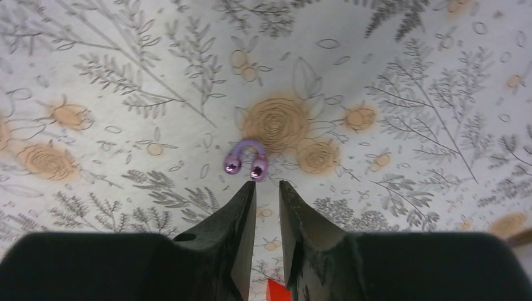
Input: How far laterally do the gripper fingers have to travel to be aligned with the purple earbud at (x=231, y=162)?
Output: left 2.4 centimetres
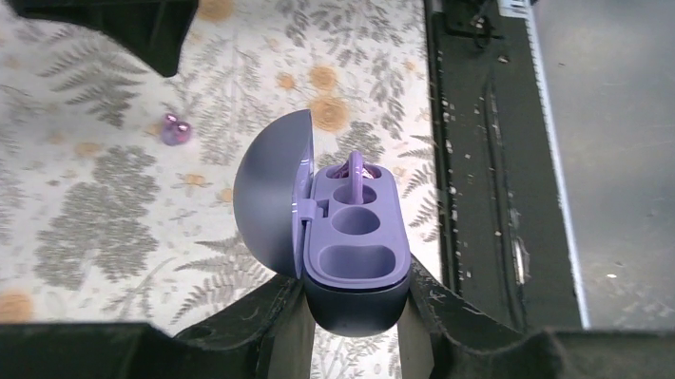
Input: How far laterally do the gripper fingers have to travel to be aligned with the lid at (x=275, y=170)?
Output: left 2.0 centimetres
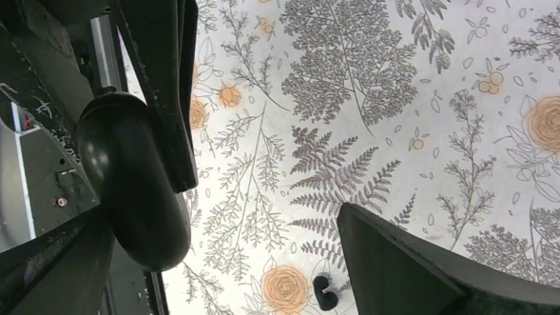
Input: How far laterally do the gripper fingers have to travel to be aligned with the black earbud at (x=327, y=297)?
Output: right 7.9 centimetres
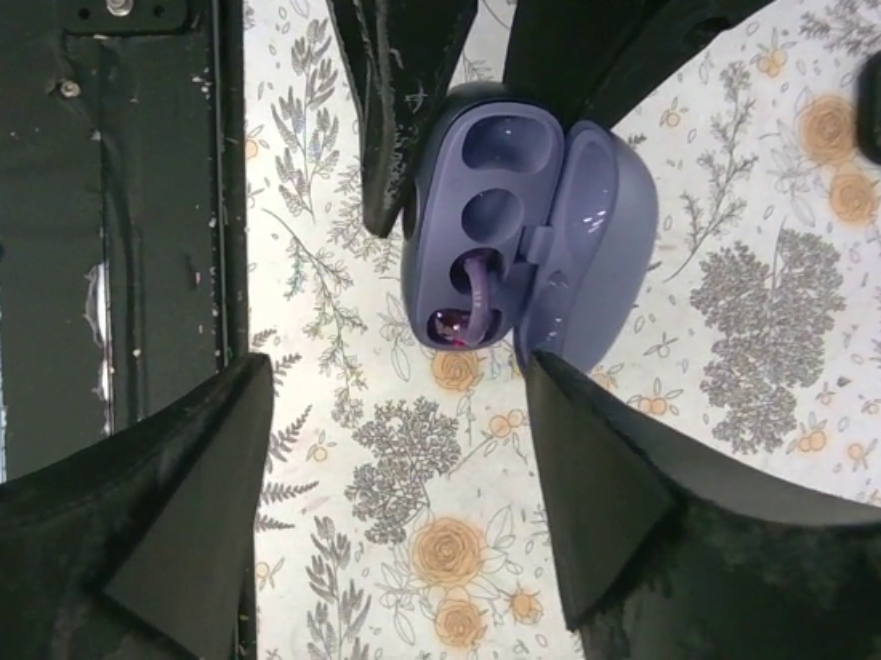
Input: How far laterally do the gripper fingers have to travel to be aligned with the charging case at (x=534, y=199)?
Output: right 2.9 centimetres
